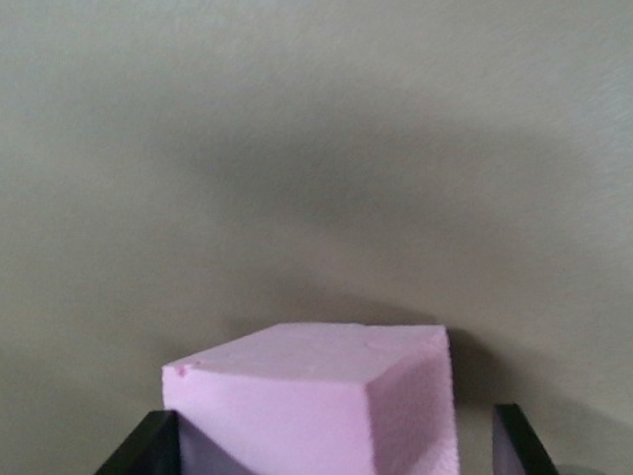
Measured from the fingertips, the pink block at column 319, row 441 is 4.3 cm away.
